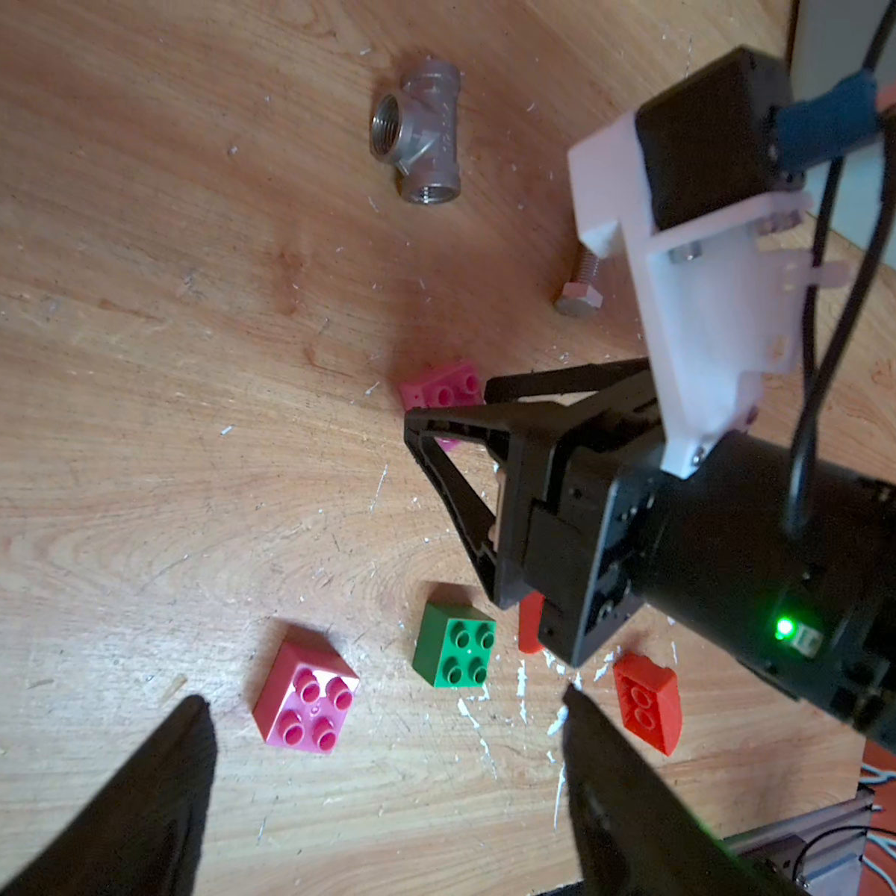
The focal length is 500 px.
Q1. Which edge of the grey bolt at x=577, y=290, right or left as the camera sees it, should a person grab to hold it at the end farthest from the gripper?
1. left
2. right
A1. 2. right

Q2. If I'm looking into the lens and want the grey bolt at x=577, y=290 moved next to the metal tee fitting, do I move it to my right or left?
1. right
2. left
A2. 1. right

Q3. Compared with the green brick at x=458, y=644, does the metal tee fitting have more room between it and the photo's top edge?
1. yes
2. no
A3. 2. no

